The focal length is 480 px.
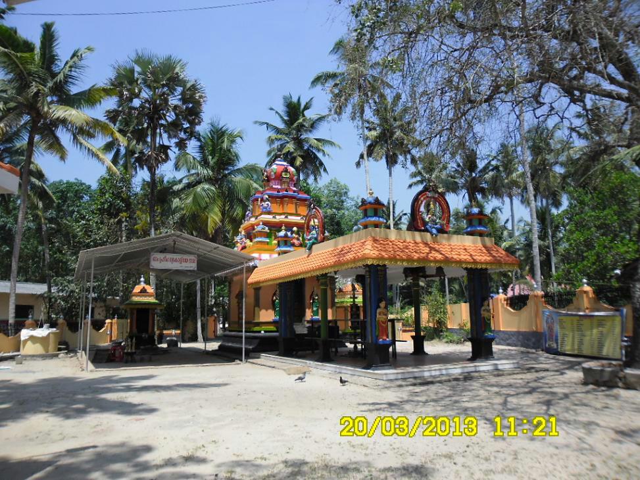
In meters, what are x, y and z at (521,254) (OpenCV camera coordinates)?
(16.27, 1.14, 38.31)

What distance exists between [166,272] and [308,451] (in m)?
16.2

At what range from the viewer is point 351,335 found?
1781cm

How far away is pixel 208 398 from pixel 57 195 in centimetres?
3865

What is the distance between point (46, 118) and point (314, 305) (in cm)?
1327

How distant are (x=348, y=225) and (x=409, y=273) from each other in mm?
29126

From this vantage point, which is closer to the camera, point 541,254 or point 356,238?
point 356,238

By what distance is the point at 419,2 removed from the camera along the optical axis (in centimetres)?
898

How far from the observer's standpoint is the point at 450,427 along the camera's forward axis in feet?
21.9

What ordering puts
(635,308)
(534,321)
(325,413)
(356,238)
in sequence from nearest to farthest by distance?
(325,413), (635,308), (356,238), (534,321)

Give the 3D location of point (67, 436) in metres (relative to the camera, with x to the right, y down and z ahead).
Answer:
(-3.44, 2.67, 6.47)

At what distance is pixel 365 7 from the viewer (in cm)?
909

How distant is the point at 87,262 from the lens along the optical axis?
1511 cm

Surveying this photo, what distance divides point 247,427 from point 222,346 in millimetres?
13443

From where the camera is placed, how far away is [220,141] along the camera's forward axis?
29969 mm

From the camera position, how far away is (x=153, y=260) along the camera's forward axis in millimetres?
14445

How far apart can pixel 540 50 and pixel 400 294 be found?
4086cm

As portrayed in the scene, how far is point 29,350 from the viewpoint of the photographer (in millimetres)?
18172

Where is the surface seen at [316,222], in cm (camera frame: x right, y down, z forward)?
(-11, -57, 1563)

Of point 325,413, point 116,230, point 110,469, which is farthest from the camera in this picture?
point 116,230

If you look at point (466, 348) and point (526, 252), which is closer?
point (466, 348)

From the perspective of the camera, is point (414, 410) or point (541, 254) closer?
point (414, 410)

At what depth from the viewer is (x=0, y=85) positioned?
18578 mm
